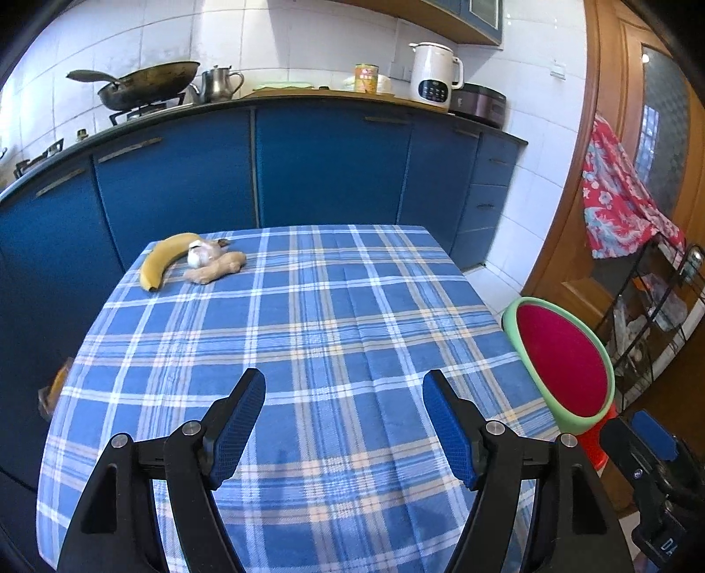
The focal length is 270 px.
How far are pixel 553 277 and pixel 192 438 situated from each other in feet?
4.96

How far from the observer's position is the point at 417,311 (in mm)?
322

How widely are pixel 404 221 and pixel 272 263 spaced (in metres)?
0.67

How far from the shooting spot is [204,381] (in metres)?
0.23

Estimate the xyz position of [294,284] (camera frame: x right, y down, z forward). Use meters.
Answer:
(-0.067, -0.021, 0.347)

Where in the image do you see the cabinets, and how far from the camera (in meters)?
(326, 162), 0.640 meters

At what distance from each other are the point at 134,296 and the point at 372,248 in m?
0.38

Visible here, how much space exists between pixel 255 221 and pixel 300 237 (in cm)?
27.5

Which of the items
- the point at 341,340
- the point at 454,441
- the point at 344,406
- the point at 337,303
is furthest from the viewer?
the point at 337,303

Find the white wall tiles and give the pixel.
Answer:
[308, 39]

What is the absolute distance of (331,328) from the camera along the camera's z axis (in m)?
0.29

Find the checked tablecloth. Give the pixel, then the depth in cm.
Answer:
(308, 318), 30.4 cm

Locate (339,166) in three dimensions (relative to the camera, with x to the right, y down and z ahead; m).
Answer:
(-0.018, -0.358, 0.666)

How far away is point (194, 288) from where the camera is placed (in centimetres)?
32.9

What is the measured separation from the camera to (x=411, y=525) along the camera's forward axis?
144 millimetres

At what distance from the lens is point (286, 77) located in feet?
2.63

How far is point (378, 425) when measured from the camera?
0.692 ft

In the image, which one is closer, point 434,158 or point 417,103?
point 417,103

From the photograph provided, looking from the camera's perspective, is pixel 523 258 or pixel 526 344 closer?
pixel 526 344

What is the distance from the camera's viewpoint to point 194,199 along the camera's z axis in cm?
52.4
